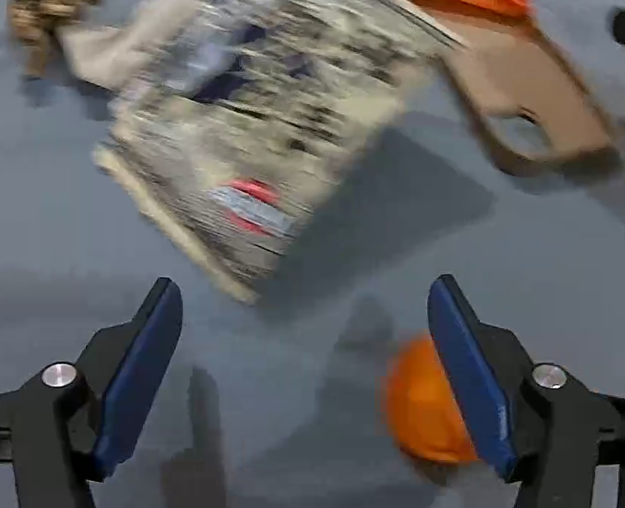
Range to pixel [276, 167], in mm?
About 139mm from the camera.
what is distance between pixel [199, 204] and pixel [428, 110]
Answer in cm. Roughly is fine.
I get 11cm.
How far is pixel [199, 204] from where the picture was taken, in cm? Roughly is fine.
About 15cm from the camera.
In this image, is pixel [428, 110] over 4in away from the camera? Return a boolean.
True
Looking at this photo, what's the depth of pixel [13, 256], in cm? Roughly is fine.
Approximately 15cm.
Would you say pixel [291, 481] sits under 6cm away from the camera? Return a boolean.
False
